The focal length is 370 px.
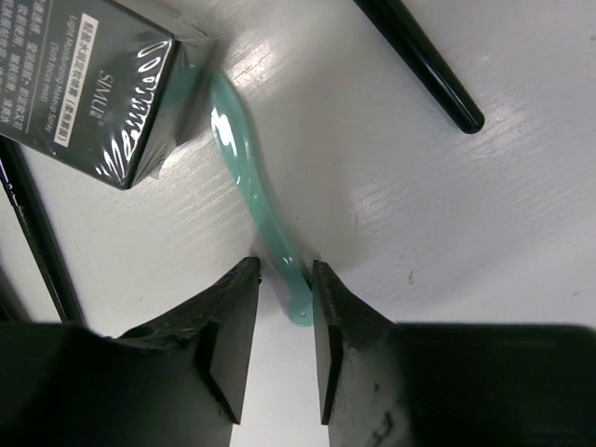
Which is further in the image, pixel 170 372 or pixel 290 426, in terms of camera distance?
pixel 290 426

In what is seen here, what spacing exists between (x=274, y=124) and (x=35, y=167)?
0.09 m

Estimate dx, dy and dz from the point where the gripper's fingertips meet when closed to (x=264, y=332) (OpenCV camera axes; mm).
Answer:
(-9, 32, 18)

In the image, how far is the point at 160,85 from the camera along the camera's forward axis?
0.08 m

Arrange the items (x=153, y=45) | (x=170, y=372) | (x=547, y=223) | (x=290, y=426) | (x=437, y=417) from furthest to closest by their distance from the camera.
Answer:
(x=290, y=426) → (x=547, y=223) → (x=153, y=45) → (x=170, y=372) → (x=437, y=417)

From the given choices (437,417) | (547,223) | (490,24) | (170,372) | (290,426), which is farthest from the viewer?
(290,426)

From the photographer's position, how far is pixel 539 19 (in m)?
0.11

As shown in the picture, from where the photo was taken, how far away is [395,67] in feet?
0.38

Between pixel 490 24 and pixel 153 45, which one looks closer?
pixel 153 45

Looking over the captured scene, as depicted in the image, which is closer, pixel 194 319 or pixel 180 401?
pixel 180 401

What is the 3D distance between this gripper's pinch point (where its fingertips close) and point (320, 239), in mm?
20

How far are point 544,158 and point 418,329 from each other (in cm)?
12.6

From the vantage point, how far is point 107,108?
83 mm

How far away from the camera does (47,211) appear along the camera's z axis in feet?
0.46

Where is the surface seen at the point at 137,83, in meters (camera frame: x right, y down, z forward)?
(-0.036, -0.032, 0.081)

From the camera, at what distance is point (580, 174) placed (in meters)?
0.13

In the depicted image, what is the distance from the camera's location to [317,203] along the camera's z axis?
138mm

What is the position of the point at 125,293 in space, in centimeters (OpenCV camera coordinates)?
(-7.5, 2.9, 15.8)

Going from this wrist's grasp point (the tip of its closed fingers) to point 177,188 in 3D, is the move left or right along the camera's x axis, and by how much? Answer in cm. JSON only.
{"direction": "left", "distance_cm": 3.9}

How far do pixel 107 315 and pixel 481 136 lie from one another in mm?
170

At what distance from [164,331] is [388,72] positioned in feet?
0.33

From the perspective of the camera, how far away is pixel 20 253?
0.15m

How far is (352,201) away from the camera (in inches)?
5.39

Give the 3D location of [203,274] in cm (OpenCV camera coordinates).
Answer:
(-3.9, 2.0, 15.3)

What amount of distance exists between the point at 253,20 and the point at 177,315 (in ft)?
0.29

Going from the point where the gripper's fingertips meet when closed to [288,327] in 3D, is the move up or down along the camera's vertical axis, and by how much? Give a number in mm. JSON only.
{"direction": "down", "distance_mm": 29}

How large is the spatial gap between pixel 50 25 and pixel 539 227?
0.542ft
